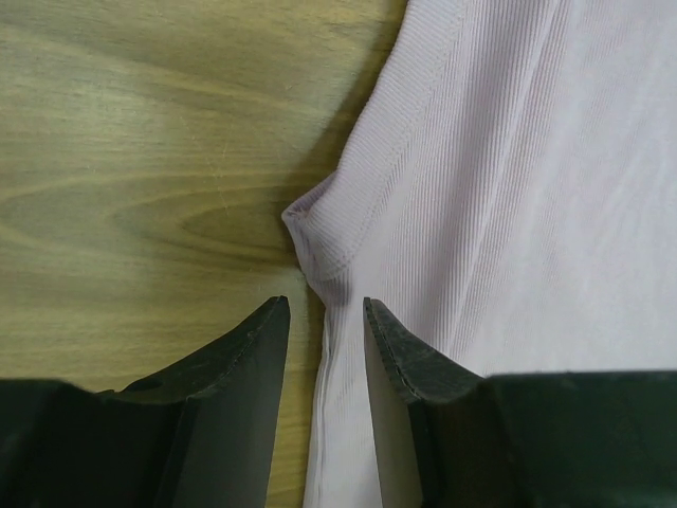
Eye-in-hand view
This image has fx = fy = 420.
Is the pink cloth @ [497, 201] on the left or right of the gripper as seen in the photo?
right
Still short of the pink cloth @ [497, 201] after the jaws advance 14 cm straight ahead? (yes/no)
No
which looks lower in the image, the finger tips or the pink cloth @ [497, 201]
The finger tips
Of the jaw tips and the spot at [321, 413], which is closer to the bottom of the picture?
The spot at [321, 413]
